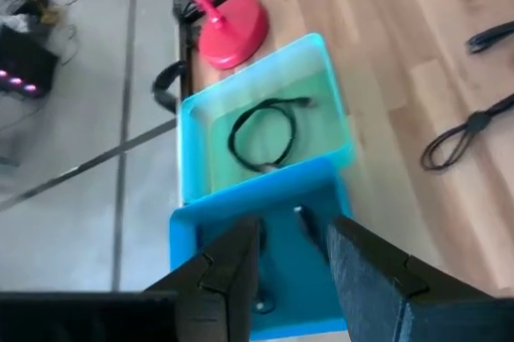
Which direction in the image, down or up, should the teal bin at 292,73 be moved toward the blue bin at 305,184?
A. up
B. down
B.
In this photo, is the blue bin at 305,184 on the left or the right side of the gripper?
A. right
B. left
A.
